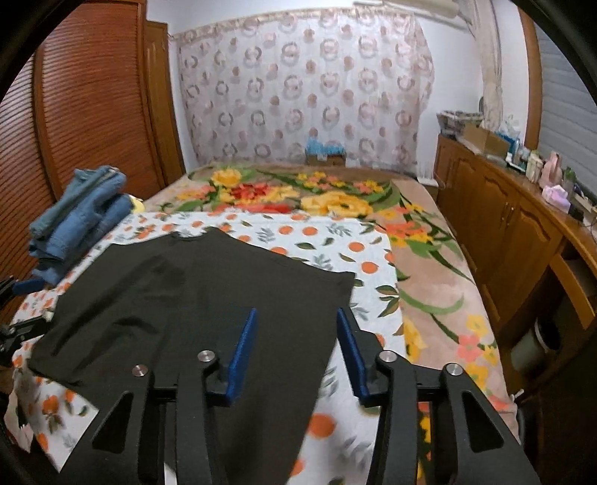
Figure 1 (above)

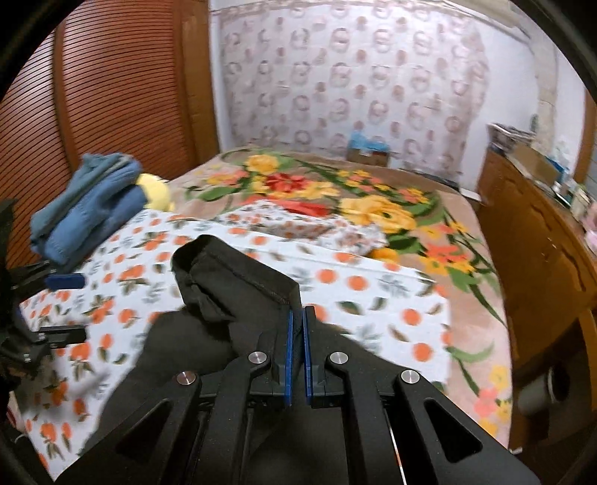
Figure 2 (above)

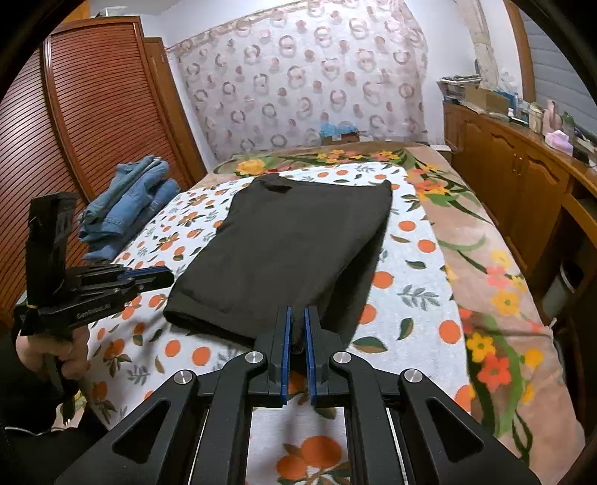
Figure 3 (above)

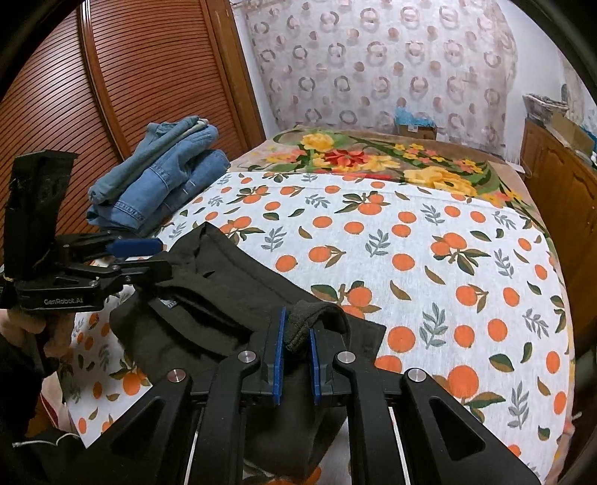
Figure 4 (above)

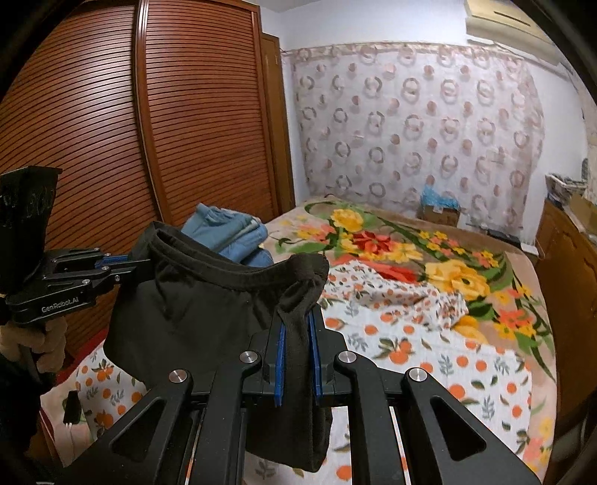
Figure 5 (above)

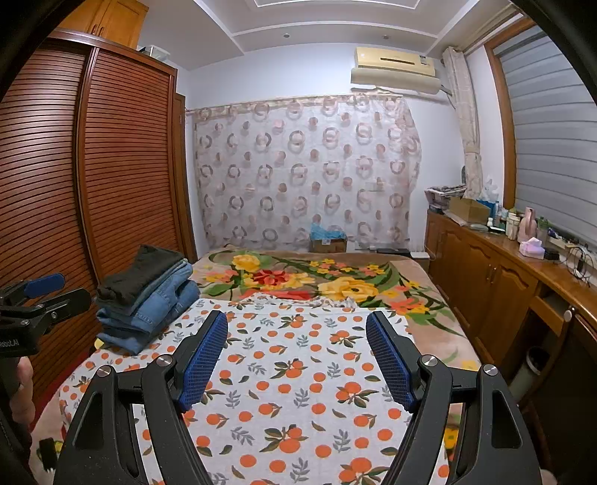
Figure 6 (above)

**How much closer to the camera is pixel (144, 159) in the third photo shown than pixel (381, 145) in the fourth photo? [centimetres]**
60.6 cm.

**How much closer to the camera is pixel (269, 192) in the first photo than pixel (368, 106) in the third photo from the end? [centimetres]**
54.3 cm.

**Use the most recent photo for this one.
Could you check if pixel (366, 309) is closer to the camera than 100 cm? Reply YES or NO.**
YES.

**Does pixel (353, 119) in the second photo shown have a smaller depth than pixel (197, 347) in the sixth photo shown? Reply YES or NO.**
NO.

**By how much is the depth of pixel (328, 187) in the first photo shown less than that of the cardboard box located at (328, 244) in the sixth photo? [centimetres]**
97.0 cm.

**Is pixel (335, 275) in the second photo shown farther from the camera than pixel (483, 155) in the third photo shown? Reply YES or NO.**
NO.

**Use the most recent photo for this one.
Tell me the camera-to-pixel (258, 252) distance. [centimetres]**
163.2 cm.

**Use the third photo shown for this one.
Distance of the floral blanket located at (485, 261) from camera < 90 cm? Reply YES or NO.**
YES.

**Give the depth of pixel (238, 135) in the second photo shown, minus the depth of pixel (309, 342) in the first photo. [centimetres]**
188.3 cm.

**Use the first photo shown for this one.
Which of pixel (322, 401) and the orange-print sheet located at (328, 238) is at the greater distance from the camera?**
The orange-print sheet located at (328, 238).

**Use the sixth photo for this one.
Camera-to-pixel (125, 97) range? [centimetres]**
74.0 cm.

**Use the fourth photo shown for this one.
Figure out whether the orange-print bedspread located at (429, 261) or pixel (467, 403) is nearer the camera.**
Pixel (467, 403).

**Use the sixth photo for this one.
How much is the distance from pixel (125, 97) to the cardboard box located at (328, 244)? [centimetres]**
186.9 cm.

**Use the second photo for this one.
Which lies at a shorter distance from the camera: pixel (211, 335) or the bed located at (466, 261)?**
Pixel (211, 335).

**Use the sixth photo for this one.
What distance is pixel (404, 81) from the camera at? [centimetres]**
148.5 cm.

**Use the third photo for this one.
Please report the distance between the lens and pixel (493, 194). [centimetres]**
104.8 cm.

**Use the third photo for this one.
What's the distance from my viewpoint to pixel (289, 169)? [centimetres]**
123.0 cm.

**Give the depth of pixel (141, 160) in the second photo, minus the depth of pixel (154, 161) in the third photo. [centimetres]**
40.1 cm.

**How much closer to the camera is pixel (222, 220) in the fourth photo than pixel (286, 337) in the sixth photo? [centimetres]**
16.0 cm.

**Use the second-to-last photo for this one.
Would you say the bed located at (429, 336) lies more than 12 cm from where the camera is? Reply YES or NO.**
YES.

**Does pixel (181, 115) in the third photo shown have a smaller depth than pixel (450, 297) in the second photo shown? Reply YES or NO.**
NO.

